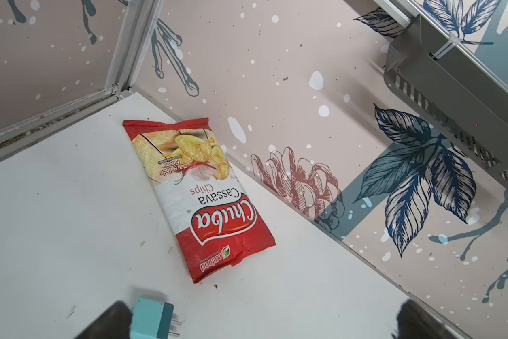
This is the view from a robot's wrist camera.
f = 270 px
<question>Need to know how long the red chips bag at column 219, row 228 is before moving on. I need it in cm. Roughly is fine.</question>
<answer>26 centimetres</answer>
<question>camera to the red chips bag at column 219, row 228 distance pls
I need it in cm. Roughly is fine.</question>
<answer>43 centimetres</answer>
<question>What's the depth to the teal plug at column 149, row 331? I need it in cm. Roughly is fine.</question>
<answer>30 centimetres</answer>
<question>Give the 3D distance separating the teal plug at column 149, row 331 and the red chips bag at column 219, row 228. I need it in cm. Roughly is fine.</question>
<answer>16 centimetres</answer>
